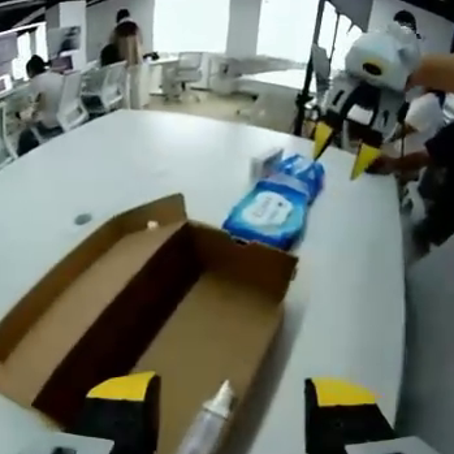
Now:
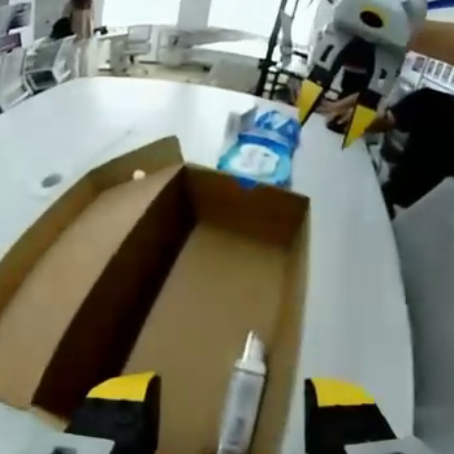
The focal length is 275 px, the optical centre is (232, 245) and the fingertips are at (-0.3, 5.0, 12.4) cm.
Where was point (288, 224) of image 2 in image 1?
[279, 279]
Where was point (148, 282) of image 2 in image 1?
[148, 323]
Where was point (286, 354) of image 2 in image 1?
[257, 400]
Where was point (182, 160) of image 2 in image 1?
[186, 217]
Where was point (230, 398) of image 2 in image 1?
[193, 433]
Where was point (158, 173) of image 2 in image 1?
[166, 226]
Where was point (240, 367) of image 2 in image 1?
[209, 408]
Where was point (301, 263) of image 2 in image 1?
[284, 319]
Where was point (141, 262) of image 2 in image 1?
[140, 306]
